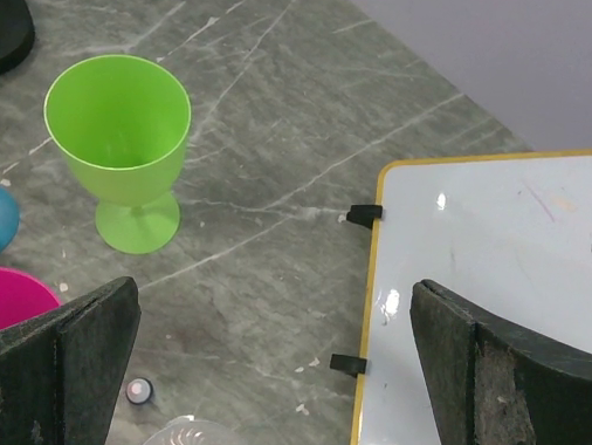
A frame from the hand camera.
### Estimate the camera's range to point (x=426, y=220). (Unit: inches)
Roughly 17.0 inches from the viewpoint.

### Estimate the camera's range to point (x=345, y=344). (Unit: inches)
Roughly 16.7 inches from the viewpoint.

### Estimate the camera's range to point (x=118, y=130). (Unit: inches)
Roughly 13.1 inches from the viewpoint.

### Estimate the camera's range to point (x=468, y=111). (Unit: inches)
Roughly 22.5 inches from the viewpoint.

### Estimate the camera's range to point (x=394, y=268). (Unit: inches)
Roughly 16.7 inches from the viewpoint.

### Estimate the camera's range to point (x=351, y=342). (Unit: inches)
Roughly 16.8 inches from the viewpoint.

